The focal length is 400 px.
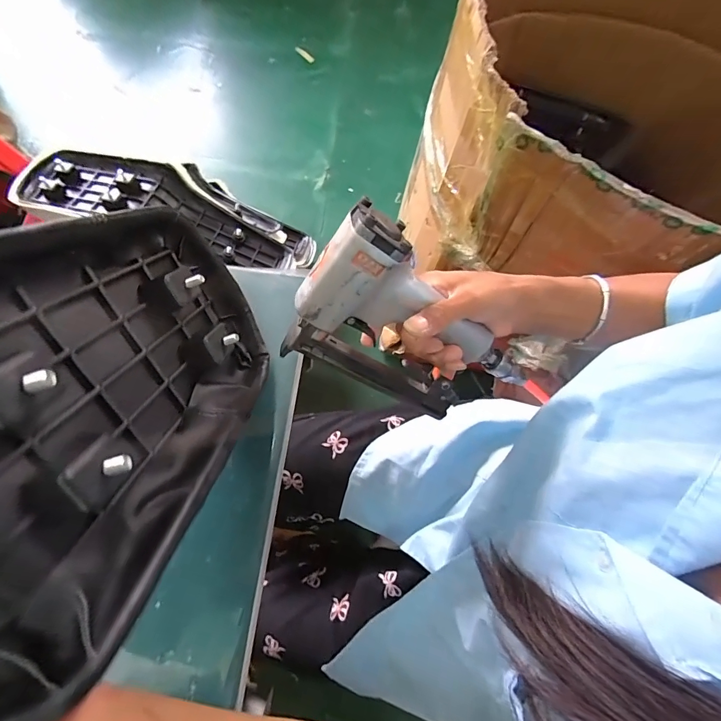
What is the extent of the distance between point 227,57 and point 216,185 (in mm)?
814

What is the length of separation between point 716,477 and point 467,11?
54.2 centimetres

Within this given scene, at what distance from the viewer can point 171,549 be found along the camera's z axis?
0.207 metres

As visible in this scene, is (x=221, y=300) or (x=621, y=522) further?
(x=221, y=300)

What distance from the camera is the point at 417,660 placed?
17.19 inches

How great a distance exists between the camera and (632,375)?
24.3cm

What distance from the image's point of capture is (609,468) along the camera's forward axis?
244 mm

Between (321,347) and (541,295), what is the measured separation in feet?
0.613

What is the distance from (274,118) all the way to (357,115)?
34.0 cm

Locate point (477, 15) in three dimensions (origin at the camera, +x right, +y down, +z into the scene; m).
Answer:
(0.131, -0.385, 0.446)

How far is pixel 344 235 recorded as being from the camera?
26.5 centimetres

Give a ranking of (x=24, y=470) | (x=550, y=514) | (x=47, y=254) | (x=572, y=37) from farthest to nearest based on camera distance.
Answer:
(x=572, y=37)
(x=550, y=514)
(x=47, y=254)
(x=24, y=470)

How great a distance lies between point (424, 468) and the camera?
458 mm

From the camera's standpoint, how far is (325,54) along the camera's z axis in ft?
4.985

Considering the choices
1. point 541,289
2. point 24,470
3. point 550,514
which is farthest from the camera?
point 541,289

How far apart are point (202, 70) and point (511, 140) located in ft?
5.210

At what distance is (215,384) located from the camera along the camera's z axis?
30.9 cm

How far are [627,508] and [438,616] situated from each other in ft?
0.889

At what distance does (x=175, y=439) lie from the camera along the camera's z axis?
0.265m

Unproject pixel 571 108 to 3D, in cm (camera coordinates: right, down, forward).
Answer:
(45.2, -53.9, 85.2)

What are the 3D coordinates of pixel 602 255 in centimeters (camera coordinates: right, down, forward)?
(28.5, -12.3, 46.9)

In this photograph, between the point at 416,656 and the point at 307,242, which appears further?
the point at 307,242

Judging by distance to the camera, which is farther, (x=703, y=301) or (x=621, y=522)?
(x=703, y=301)
